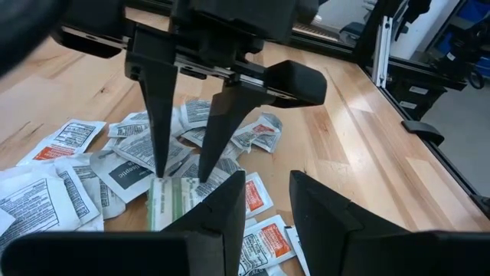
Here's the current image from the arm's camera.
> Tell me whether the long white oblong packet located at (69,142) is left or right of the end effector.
Left
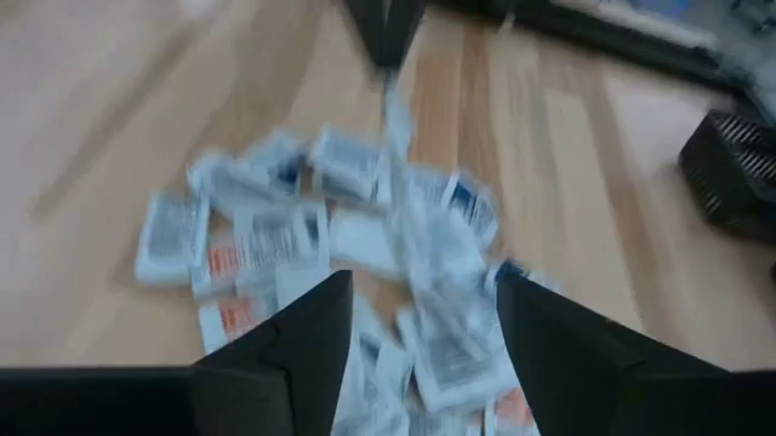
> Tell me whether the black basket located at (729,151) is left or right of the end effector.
Right
